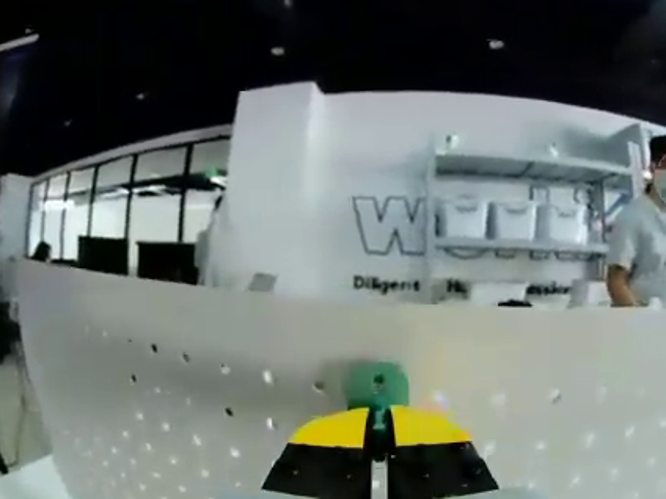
Prompt: how far apart the perforated mounting plate @ <530, 413> and the green hook assembly @ <376, 383>
Measure in centimeters. No need to be exact.
Response: 7 cm.

Prompt: How far away does the perforated mounting plate @ <530, 413> sit from the point where this was shot? Measure in centimeters. No need to be exact.
Response: 11 cm.

Prompt: Can you tell how far pixel <179, 248> is from the camera? Measure in centimeters. No need to be exact.
Response: 290 cm.

Prompt: Tell me how far into the scene the green hook assembly @ <376, 383> sits, measured from the camera. Measure in centimeters. No need to be exact.
Response: 12 cm.

Prompt: Along the viewing direction, how far away is pixel <567, 187>? Measure in centimeters. No need to be exact.
Response: 221 cm.

Prompt: Range to pixel <148, 225>? Measure in centimeters. No need to be exact.
Response: 388 cm.

Prompt: what's the real distance pixel <506, 463> to pixel <611, 151>
Measure in centimeters. No need to be exact.
Response: 298 cm.

Prompt: What is the direct line distance between pixel <148, 225> and pixel <322, 79>? Measure in centimeters. No need to be exact.
Response: 288 cm.

